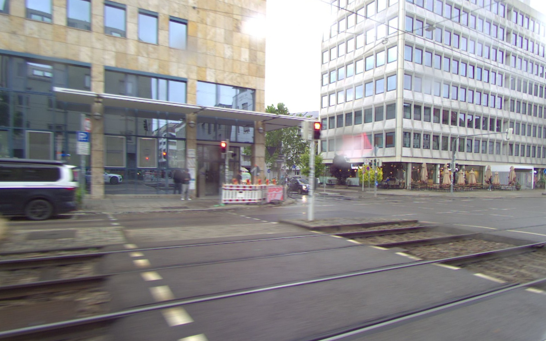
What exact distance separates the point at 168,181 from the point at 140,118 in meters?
3.73

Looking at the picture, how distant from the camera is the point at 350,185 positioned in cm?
4304

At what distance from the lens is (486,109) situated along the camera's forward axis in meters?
48.0

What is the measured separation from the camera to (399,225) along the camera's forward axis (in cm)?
1102

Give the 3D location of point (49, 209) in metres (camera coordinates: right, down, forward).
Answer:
(-7.47, 1.25, 11.32)

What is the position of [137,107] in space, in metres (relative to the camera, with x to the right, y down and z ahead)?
(-7.63, -3.37, 18.94)

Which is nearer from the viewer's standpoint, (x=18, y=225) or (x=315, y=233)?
(x=315, y=233)

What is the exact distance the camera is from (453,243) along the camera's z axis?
8.22 m

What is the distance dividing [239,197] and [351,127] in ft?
103

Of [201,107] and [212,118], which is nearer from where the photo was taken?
[201,107]

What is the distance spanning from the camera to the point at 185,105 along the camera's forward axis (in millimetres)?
17481

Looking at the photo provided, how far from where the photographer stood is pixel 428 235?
952 centimetres

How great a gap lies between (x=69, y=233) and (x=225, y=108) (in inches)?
473

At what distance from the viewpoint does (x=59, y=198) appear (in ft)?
37.5

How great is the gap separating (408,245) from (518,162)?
49.9 m

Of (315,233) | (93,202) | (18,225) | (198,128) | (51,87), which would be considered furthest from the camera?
(198,128)

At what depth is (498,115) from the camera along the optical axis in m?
49.6

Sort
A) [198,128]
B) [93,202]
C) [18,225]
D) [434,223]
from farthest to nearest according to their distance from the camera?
1. [198,128]
2. [93,202]
3. [434,223]
4. [18,225]

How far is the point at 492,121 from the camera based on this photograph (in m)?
49.0

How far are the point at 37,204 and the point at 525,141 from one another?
217 feet

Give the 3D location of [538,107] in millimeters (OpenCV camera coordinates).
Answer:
(46043, -10446, 56351)

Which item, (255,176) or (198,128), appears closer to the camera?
(255,176)

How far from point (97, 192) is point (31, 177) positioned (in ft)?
22.2
